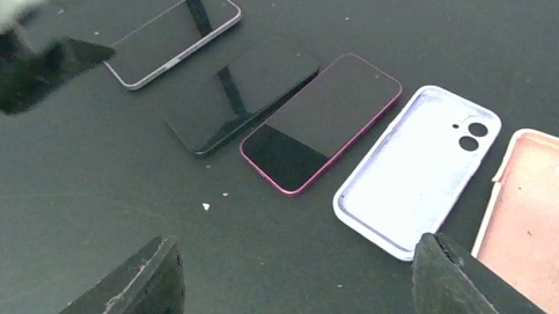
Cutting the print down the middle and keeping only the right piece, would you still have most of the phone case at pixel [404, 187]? yes
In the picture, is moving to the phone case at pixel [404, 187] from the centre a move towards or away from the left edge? away from
